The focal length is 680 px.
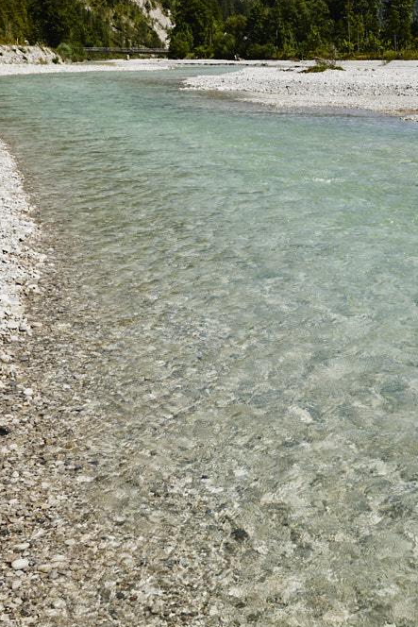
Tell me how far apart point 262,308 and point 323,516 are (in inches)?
177

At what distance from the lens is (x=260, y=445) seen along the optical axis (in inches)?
279

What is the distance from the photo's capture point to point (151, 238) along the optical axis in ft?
44.8

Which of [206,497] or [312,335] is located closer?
[206,497]

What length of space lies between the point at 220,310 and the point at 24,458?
4.00 metres

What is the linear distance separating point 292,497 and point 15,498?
2373mm

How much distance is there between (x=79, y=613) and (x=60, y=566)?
51 cm

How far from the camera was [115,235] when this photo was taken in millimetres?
13898

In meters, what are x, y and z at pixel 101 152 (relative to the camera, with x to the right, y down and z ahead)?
(-3.82, -5.82, 24.21)

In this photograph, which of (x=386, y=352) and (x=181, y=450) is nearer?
(x=181, y=450)

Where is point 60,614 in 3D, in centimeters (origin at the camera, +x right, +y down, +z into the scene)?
(-97, 199, 523)

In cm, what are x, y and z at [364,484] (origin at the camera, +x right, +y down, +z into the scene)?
(144, 152, 643)

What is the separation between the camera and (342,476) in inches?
258

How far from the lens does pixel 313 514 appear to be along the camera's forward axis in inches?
241

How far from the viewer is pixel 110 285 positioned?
11.3m

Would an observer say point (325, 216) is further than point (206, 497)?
Yes

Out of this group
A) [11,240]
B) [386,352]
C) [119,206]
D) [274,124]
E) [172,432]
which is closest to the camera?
[172,432]

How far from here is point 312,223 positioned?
14.4 metres

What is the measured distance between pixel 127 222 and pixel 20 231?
2282 mm

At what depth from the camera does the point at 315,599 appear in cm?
527

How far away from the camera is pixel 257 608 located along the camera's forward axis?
522cm

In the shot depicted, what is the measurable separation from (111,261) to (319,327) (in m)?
4.50

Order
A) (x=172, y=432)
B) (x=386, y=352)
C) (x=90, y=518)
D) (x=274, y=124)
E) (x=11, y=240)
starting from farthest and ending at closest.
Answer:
(x=274, y=124) → (x=11, y=240) → (x=386, y=352) → (x=172, y=432) → (x=90, y=518)
